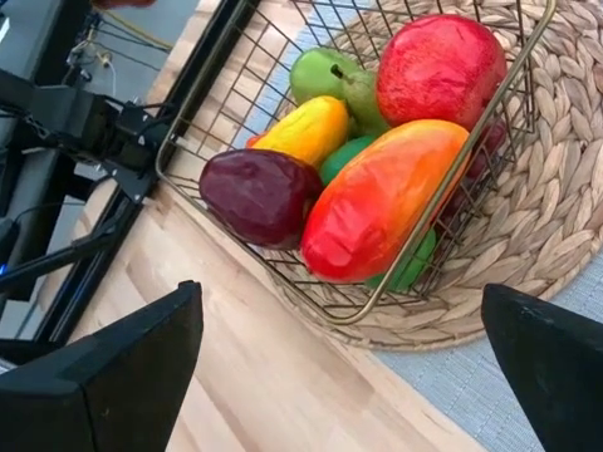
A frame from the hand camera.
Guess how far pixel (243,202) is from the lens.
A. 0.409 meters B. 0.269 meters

B. 0.269 meters

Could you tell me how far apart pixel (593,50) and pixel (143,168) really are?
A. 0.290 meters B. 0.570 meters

B. 0.570 meters

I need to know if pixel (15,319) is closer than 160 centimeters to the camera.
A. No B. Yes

B. Yes

